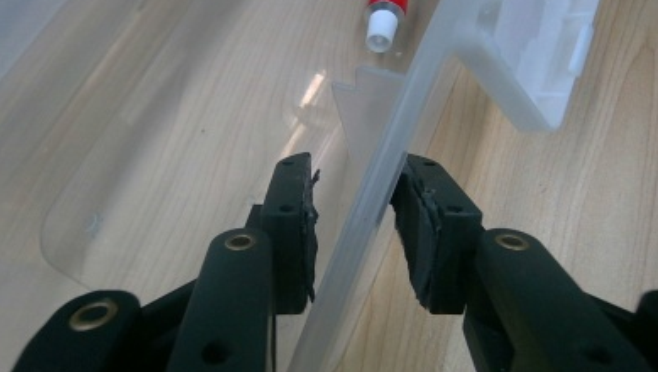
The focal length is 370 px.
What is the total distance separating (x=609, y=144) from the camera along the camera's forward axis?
165 millimetres

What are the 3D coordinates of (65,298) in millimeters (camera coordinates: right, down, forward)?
(-131, 56, 181)

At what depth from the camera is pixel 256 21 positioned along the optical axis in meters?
0.23

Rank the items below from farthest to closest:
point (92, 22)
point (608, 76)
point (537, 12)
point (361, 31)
point (92, 22), point (361, 31), point (608, 76), point (537, 12)

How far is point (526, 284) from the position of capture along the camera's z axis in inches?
2.44

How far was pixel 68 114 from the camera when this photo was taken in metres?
0.22

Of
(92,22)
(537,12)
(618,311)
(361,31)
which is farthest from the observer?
(92,22)

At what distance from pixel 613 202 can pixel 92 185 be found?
0.844 feet

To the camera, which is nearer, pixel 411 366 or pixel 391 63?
pixel 411 366

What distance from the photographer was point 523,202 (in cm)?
16.2

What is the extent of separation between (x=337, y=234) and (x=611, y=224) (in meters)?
0.12

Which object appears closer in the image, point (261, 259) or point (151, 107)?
point (261, 259)

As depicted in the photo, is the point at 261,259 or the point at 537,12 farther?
the point at 537,12

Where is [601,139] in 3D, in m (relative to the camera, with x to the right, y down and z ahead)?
(0.124, -0.021, 0.166)

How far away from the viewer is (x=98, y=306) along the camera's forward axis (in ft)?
0.20

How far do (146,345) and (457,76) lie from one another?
7.15 inches

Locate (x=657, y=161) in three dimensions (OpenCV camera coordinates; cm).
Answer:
(14.3, -1.1, 15.9)

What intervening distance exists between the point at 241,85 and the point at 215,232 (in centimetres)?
8.6

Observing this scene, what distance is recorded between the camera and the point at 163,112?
0.21m

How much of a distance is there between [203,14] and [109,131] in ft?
0.31

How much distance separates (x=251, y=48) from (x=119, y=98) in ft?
0.28

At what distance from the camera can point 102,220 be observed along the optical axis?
0.19m

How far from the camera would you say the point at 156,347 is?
0.209 ft
